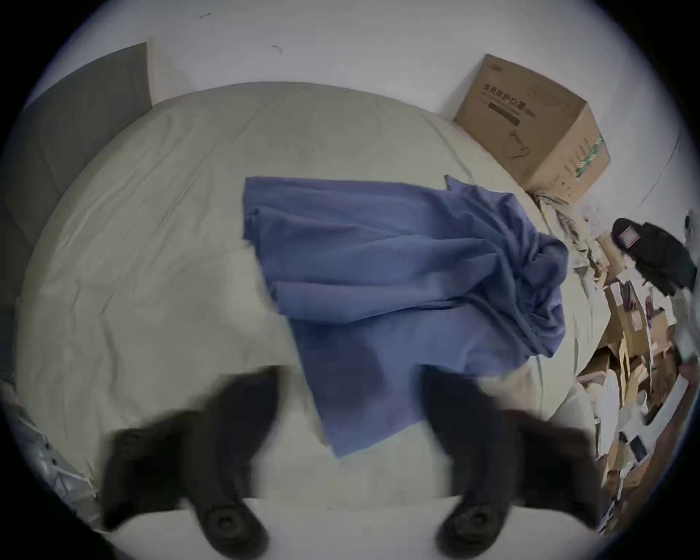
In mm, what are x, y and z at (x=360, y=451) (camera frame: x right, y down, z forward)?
(7, 122, 116)

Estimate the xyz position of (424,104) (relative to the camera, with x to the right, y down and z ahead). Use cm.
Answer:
(37.7, -89.1, 75.4)

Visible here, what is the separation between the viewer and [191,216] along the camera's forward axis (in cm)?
17.0

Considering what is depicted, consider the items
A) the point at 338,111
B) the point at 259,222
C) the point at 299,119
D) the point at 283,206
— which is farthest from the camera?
the point at 338,111

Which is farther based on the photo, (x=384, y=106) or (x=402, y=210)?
(x=384, y=106)

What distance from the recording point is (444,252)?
201 mm

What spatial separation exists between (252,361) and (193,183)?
0.229 metres

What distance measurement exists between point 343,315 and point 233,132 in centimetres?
37.2

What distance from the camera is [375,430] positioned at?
0.124 m

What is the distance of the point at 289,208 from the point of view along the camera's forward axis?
0.195m

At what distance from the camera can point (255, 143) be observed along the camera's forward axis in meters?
0.258

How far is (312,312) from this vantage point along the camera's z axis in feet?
0.480

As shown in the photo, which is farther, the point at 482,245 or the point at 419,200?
the point at 419,200

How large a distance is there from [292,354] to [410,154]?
402 mm

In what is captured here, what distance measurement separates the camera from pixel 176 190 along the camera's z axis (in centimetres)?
18.2

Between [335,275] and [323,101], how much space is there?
22.79 inches

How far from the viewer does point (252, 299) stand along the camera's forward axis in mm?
150

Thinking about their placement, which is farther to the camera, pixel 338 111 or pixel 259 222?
pixel 338 111

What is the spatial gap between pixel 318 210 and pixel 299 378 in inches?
6.11

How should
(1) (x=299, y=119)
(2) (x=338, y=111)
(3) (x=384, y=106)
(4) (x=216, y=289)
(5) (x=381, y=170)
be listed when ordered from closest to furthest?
(4) (x=216, y=289)
(5) (x=381, y=170)
(1) (x=299, y=119)
(2) (x=338, y=111)
(3) (x=384, y=106)

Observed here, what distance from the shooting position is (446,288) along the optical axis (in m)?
0.188

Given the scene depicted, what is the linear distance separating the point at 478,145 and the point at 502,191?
1.427 feet

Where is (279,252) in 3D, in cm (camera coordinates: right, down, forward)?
(-5.9, -2.4, 16.6)
